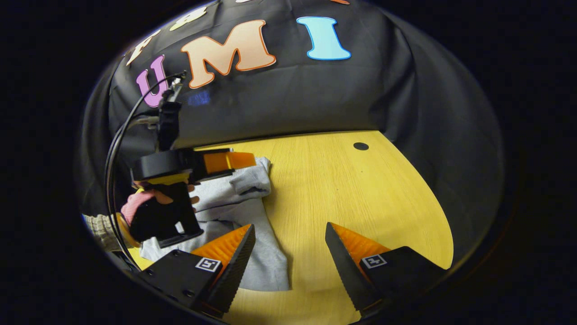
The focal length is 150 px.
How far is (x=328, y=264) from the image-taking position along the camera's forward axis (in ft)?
0.604

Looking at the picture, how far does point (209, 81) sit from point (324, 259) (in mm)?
725

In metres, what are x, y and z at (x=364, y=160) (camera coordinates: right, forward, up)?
(0.236, 0.415, 0.023)

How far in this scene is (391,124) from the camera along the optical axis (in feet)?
1.768

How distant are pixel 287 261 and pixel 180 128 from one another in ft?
2.470

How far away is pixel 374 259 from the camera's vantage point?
63 millimetres

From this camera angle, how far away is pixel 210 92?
1.514 ft

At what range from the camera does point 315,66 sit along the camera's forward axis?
41.4cm

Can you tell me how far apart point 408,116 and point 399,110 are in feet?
0.234

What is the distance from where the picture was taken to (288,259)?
203 millimetres

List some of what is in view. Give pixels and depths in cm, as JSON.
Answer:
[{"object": "yellow wooden table", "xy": [360, 189], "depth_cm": 31.9}]

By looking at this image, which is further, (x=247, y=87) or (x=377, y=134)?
(x=377, y=134)

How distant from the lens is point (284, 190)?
0.343 m

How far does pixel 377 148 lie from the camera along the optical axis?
0.455 metres

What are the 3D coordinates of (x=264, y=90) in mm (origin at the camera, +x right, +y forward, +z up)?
(-94, 477, 330)

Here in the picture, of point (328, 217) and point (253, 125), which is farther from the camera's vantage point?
point (253, 125)

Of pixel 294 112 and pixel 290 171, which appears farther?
pixel 294 112

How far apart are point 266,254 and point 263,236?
4.0 cm
